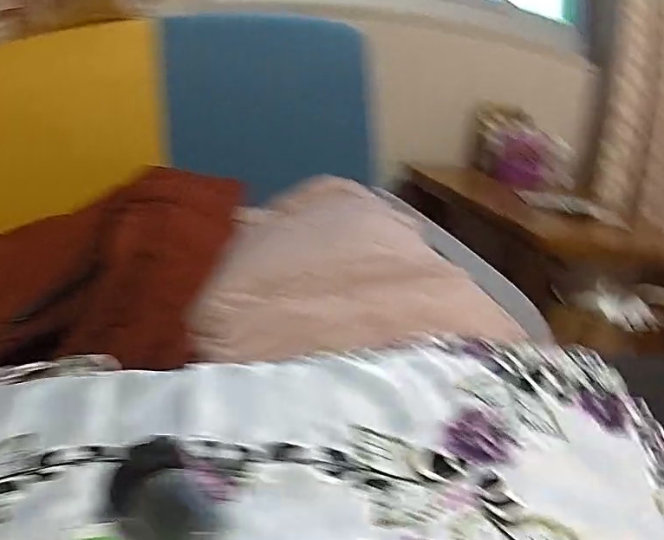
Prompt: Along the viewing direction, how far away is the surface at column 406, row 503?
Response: ~30.6 cm

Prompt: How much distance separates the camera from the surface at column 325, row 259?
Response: ~62.0 cm

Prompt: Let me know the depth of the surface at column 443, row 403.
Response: ~40.7 cm

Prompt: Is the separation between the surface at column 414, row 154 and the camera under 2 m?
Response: yes

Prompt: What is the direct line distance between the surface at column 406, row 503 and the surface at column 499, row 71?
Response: ~127.8 cm

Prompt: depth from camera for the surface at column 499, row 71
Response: ~130.6 cm

